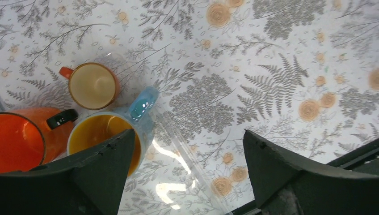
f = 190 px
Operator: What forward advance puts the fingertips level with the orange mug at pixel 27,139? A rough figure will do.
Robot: 8 centimeters
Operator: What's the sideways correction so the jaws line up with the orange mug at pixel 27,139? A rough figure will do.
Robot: 26 centimeters left
